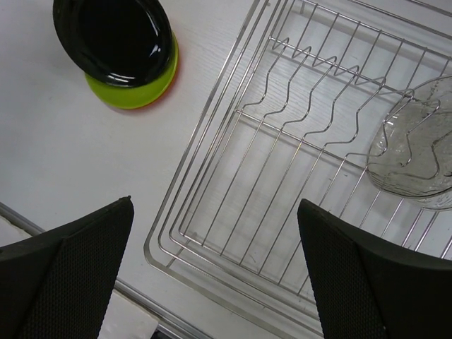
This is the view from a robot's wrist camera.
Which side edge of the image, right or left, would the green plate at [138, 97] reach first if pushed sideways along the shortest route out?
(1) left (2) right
1
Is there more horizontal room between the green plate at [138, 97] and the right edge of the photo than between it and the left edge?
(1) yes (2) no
1
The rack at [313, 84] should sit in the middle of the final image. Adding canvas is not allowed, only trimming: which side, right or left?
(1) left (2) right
1
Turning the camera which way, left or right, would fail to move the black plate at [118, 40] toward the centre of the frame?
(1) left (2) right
2
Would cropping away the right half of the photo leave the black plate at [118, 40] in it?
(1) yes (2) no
1
